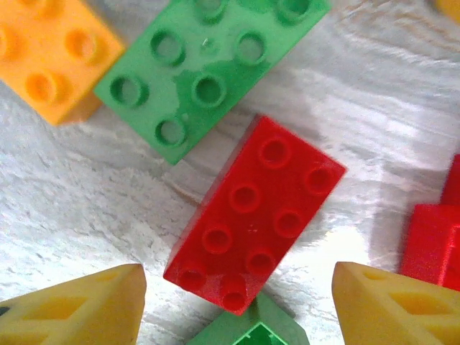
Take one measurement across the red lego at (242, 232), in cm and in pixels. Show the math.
Real size ≈ 5.7 cm
Edges: (201, 296), (302, 141)
Apparent size = √((302 - 201)² + (296 - 141)²) = 185 px
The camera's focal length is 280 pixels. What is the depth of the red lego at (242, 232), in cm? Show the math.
Distance = focal length × real size / apparent size = 280 × 5.7 / 185 = 8.6 cm
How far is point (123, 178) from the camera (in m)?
0.105
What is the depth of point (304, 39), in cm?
9.5
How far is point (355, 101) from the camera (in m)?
0.101
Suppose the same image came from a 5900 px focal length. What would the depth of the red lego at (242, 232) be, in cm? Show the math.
Distance = focal length × real size / apparent size = 5900 × 5.7 / 185 = 181.8 cm
